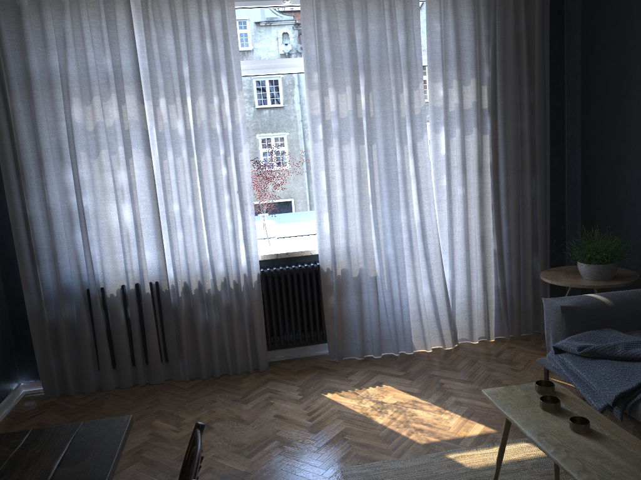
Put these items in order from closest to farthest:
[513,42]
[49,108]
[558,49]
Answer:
[49,108] → [513,42] → [558,49]

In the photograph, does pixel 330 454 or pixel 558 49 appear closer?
pixel 330 454

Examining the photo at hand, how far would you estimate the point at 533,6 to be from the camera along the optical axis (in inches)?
158

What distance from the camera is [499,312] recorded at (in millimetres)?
4342

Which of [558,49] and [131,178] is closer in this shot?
[131,178]

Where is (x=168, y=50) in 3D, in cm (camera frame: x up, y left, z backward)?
(131, 100, -366)

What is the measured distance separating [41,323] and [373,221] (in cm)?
241

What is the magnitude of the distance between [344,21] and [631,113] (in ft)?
6.59

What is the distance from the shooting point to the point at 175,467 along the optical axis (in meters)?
2.86

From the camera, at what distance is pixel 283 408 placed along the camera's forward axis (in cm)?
344

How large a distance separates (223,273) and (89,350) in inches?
41.8

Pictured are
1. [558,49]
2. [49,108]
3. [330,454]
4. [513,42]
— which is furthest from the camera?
[558,49]

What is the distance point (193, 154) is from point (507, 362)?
2.60 meters

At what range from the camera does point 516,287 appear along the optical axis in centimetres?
428

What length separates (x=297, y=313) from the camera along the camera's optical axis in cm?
410

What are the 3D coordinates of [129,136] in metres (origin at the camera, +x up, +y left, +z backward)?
(0.75, 1.27, -3.69)

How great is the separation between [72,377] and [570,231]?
394 centimetres

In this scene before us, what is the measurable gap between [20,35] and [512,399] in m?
3.54

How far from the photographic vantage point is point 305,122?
14.0ft

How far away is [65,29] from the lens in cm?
357

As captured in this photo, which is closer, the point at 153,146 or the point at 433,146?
the point at 153,146

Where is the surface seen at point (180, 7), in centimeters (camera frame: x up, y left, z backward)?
(158, 92, -364)

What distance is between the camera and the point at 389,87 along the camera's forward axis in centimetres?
388
